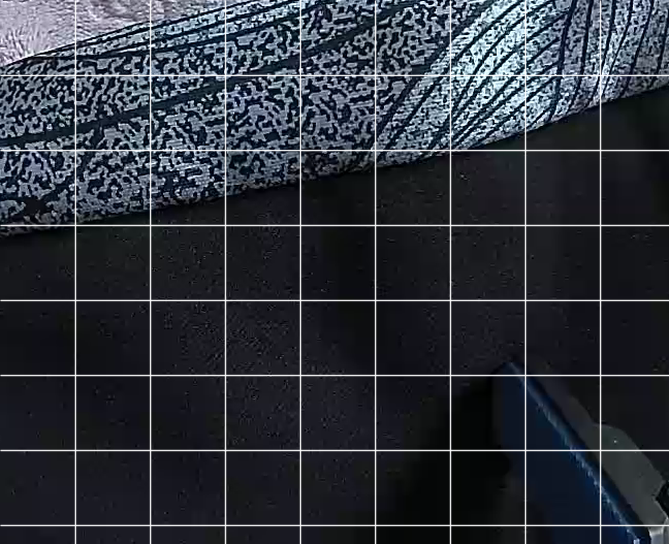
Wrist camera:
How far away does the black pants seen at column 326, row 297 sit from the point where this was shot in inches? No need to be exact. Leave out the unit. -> 5
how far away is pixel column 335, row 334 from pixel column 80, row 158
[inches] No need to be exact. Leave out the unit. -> 2
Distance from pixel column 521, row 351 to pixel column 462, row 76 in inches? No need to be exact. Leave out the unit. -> 2
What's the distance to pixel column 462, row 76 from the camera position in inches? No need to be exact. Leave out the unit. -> 5
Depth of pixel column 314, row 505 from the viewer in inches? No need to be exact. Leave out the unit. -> 5
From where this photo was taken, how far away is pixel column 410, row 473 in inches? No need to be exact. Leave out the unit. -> 5
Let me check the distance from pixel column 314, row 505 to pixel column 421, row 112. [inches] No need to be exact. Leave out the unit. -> 3
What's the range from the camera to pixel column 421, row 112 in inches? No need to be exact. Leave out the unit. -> 5
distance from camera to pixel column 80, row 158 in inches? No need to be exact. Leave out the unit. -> 5
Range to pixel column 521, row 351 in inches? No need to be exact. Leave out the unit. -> 5
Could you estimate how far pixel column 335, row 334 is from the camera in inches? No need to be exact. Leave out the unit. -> 5
